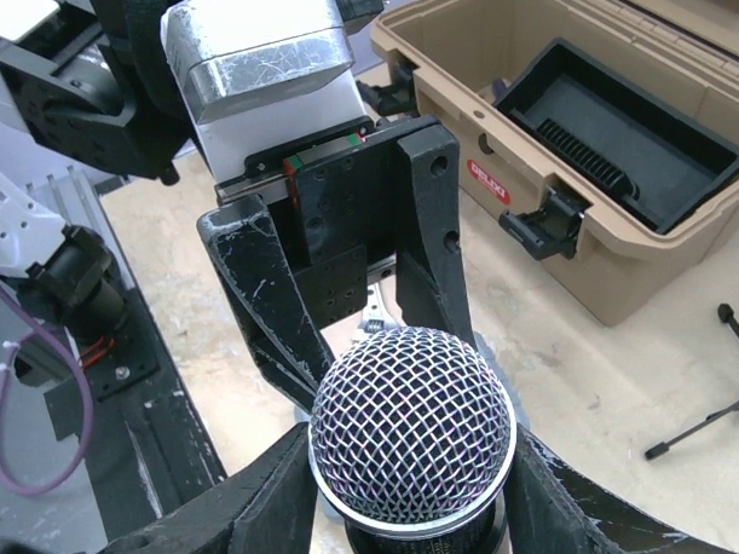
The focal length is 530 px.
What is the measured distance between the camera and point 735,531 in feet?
1.361

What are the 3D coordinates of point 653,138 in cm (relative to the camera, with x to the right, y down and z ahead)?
(30.2, -14.7, 53.1)

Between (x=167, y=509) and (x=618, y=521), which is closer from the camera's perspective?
(x=618, y=521)

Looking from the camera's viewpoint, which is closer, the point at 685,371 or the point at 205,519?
the point at 205,519

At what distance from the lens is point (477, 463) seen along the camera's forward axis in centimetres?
12.2

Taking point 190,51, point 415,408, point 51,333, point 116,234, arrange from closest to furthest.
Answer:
point 415,408 → point 190,51 → point 51,333 → point 116,234

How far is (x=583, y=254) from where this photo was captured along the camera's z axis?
1.532 feet

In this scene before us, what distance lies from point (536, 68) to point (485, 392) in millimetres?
551

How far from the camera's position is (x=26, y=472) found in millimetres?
527

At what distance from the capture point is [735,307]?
50.6cm

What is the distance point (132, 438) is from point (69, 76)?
1.293ft

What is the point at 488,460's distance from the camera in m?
0.123

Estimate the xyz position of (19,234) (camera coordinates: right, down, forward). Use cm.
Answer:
(-30.9, -3.8, 49.2)

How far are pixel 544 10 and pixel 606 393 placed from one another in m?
0.458

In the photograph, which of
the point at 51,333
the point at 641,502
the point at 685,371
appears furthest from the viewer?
the point at 51,333

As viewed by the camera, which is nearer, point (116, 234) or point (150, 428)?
point (150, 428)

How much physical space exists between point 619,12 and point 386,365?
1.948 ft

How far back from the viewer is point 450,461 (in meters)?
0.121

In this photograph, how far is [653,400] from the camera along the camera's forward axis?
47.7 cm

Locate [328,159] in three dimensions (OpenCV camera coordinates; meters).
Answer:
(-0.014, -0.041, 0.184)

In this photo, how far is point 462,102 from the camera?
0.492 metres

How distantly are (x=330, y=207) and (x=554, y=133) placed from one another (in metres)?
0.434

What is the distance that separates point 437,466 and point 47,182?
0.750 metres
